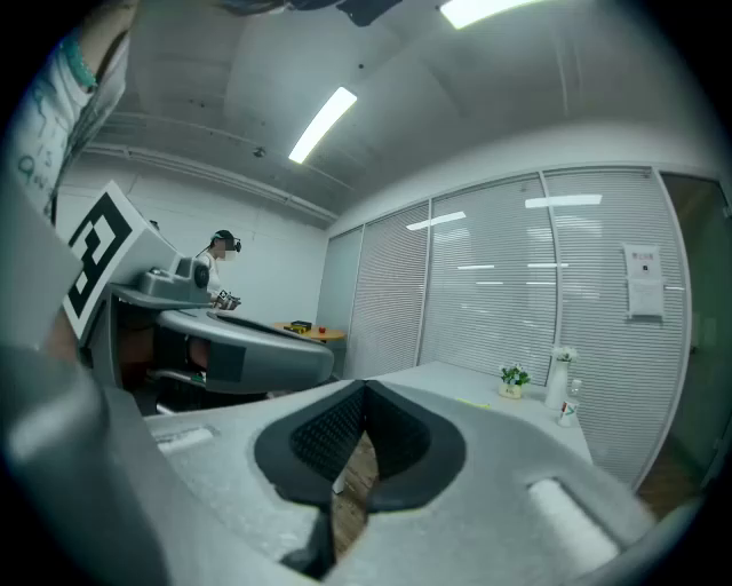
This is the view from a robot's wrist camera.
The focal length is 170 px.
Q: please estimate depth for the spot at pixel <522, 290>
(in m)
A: 1.059 m
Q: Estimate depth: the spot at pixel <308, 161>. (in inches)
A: 106.7 in
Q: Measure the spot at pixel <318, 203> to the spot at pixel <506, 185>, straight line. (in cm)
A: 324.6 cm
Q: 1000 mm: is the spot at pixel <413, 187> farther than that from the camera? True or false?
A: True
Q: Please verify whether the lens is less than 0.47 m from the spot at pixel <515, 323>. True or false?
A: False
